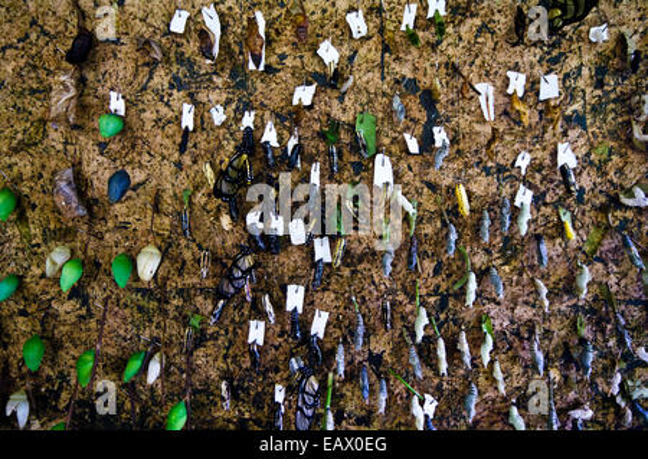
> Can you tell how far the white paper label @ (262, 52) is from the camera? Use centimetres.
31.9 cm
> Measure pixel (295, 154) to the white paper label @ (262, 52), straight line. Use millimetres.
83 mm
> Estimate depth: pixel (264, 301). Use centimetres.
33.3 cm
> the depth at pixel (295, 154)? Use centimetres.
32.4 cm
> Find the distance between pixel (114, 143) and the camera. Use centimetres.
33.5 cm
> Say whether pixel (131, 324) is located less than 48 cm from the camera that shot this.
yes
